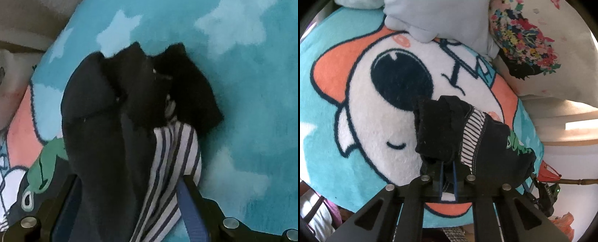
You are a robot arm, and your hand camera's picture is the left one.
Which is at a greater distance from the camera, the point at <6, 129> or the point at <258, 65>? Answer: The point at <6, 129>.
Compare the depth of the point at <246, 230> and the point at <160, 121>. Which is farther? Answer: The point at <160, 121>.
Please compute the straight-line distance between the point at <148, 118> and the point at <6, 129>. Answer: 36.5 cm.
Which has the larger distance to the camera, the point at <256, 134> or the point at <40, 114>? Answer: The point at <40, 114>.
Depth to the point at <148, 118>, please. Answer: 12.2 cm.
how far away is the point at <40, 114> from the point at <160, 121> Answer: 21.1 cm.
